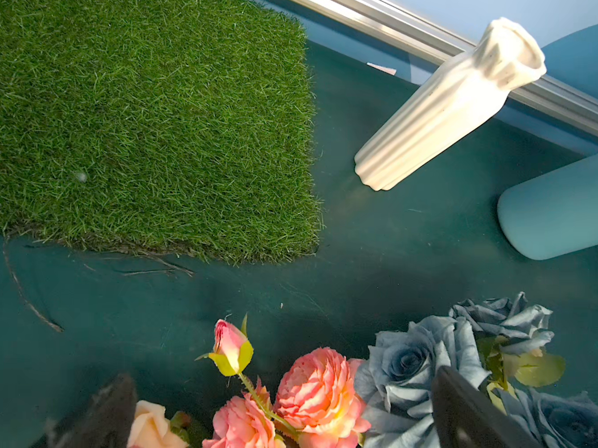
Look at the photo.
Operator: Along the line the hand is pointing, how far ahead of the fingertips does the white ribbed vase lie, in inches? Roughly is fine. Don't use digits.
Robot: seven inches
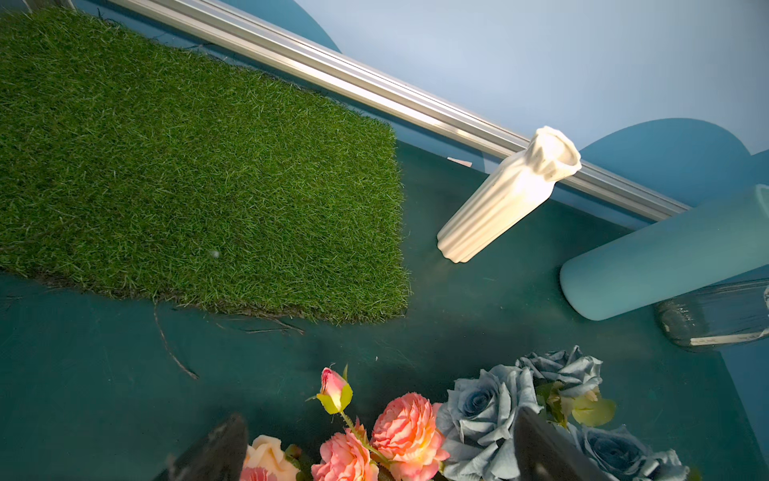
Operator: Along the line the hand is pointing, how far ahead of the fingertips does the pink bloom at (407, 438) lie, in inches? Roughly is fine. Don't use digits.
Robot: three inches
